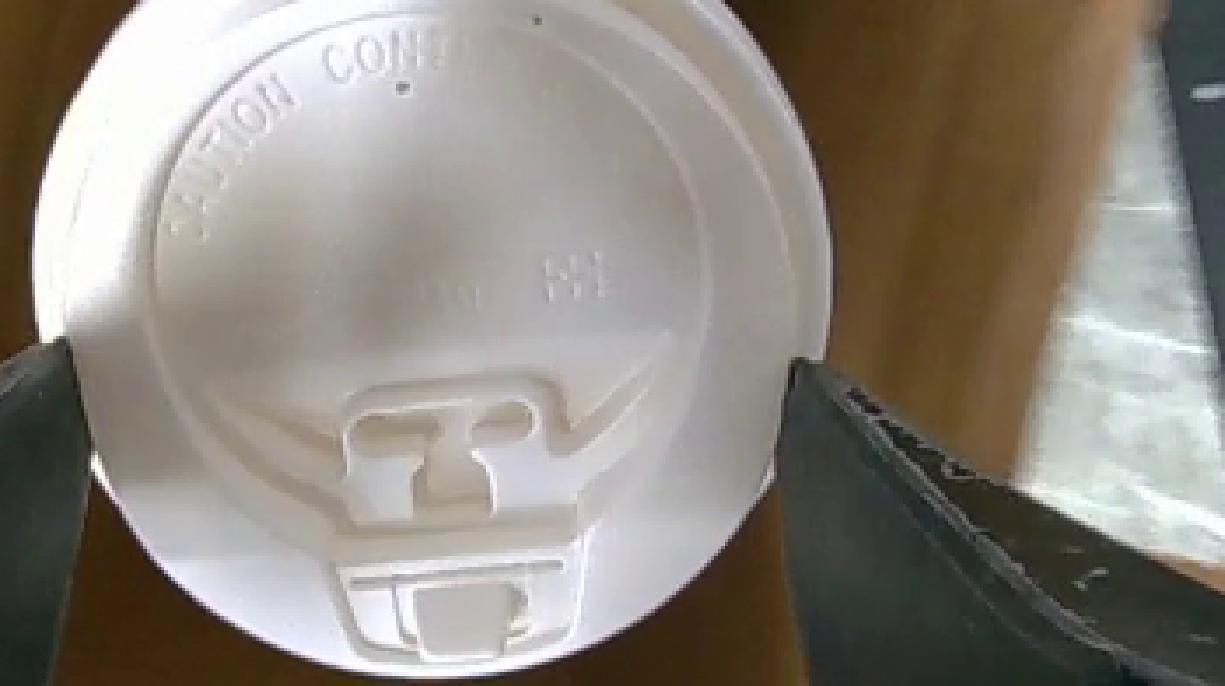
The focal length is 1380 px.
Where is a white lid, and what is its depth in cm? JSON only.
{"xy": [435, 225], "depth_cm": 13.7}
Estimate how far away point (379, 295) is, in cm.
14.0
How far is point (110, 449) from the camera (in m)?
0.14
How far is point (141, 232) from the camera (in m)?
0.14
